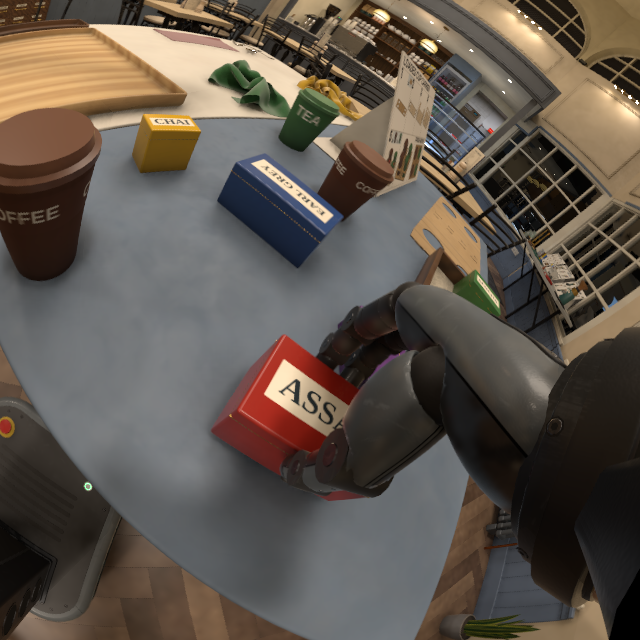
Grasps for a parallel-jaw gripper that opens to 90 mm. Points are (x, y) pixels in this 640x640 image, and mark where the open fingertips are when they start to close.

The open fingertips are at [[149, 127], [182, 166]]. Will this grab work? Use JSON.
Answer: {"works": true}

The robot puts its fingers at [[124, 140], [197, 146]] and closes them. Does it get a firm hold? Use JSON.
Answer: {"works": true}

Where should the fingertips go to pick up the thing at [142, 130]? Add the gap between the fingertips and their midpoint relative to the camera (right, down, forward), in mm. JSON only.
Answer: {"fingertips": [[136, 132], [192, 160]], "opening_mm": 80, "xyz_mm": [-170, -190, 265]}

